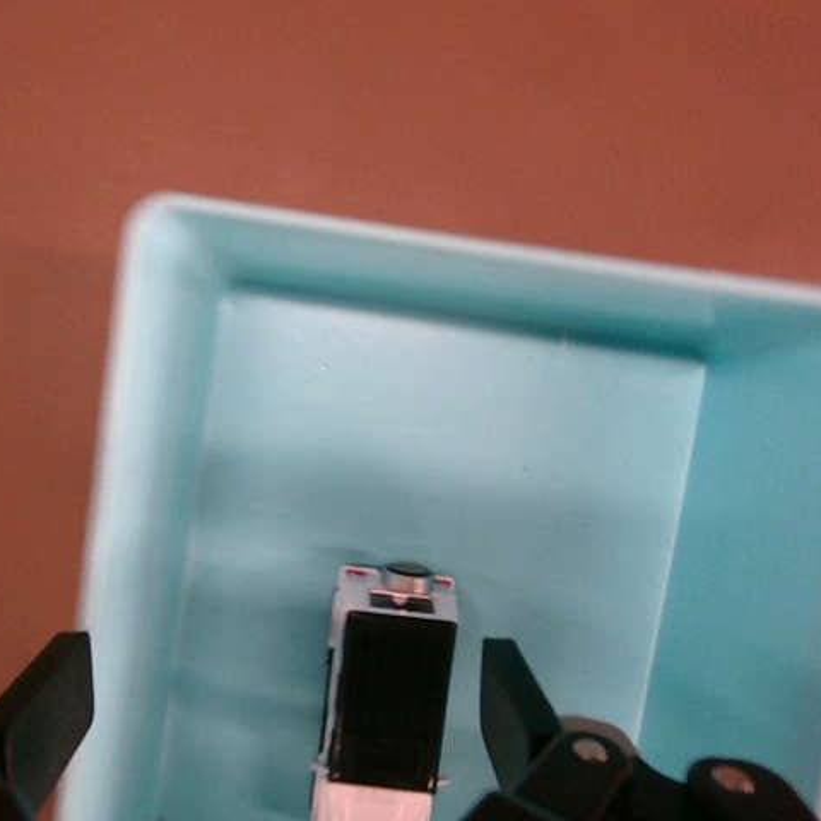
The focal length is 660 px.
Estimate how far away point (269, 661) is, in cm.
30.7
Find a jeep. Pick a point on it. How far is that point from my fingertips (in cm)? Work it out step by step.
Where the fingertips would meet: pixel (292, 654), depth ~ 16.4 cm
Jeep: pixel (394, 695), depth ~ 25.5 cm
Forward = object depth - fingertip depth = 25.5 - 16.4 = 9.1 cm
Right of the fingertips ~ 3.3 cm
Down from the fingertips ~ 4.9 cm
Straight-line distance = sqrt(forward**2 + right**2 + down**2) = sqrt(9.1**2 + 3.3**2 + 4.9**2) = 10.8 cm
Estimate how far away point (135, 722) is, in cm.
26.6
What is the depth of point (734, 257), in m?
0.297
